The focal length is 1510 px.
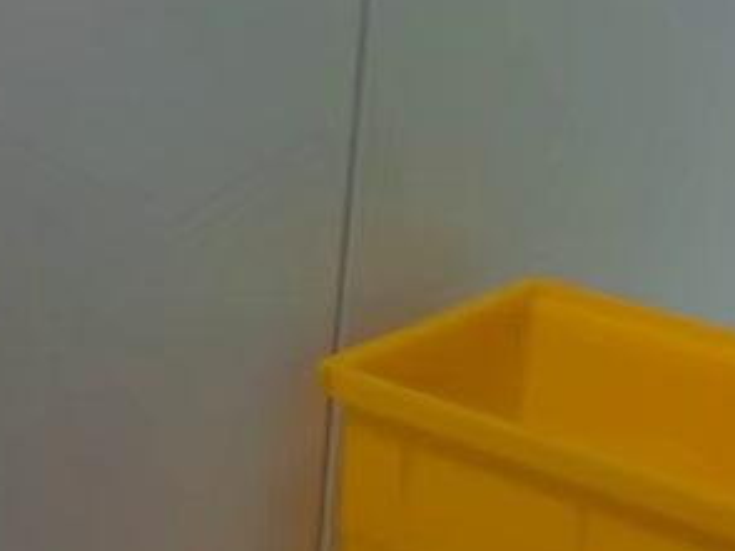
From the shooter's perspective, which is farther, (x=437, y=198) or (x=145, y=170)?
(x=437, y=198)

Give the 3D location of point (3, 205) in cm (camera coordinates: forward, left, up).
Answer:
(39.4, 9.5, 1.8)

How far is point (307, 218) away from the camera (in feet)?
1.614

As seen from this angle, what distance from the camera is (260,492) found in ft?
1.667

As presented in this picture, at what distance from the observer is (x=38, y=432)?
0.422 m

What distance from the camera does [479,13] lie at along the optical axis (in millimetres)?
539

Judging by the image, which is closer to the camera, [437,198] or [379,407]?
[379,407]

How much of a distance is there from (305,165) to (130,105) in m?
0.081

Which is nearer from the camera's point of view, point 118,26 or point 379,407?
point 118,26

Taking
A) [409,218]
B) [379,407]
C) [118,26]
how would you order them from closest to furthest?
1. [118,26]
2. [379,407]
3. [409,218]

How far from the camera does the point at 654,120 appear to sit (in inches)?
26.22

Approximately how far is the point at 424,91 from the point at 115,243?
0.144 m

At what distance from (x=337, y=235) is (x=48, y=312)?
12.3 cm

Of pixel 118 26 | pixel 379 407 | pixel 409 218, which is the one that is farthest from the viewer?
pixel 409 218

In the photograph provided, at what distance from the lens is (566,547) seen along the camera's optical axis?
1.456 feet

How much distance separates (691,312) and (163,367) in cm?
37.0

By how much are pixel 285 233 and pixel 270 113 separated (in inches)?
1.63

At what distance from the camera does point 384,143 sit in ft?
1.691

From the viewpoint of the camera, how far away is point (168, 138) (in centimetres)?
43.3

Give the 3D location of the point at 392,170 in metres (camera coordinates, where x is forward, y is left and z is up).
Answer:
(0.522, -0.009, 0.036)

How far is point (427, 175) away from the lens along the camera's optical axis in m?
0.539

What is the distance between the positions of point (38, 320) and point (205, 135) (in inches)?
2.98

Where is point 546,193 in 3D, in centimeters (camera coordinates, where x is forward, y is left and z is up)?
(60.9, -7.2, 3.3)
